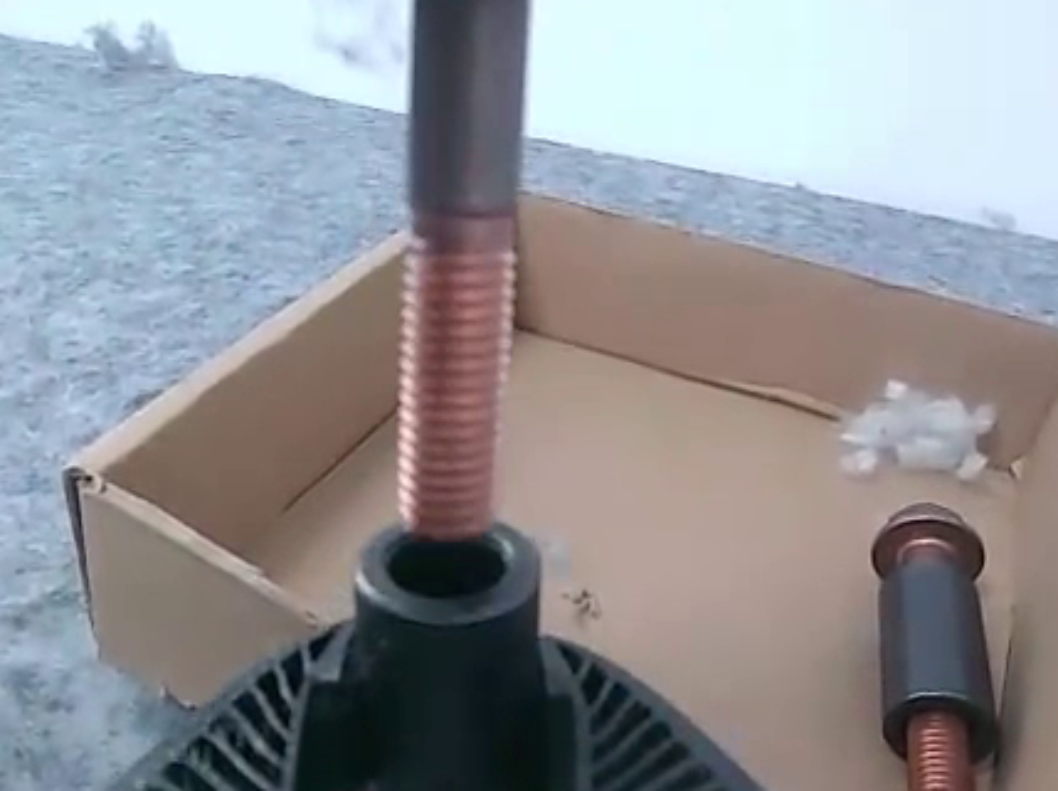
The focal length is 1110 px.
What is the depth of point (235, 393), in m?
0.202
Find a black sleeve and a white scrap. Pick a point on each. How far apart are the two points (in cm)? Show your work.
Black sleeve: at (445, 614), depth: about 10.1 cm
White scrap: at (913, 427), depth: about 25.7 cm
Gap across the image: about 9.9 cm
Depth gap = 25.7 - 10.1 = 15.6 cm
Distance = sqrt(gap across the image^2 + depth gap^2) = sqrt(9.9^2 + 15.6^2) = 18.5 cm
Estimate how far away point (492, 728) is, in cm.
10.7
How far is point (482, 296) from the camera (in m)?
0.093
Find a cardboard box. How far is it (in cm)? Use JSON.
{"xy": [173, 572], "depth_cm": 16.6}
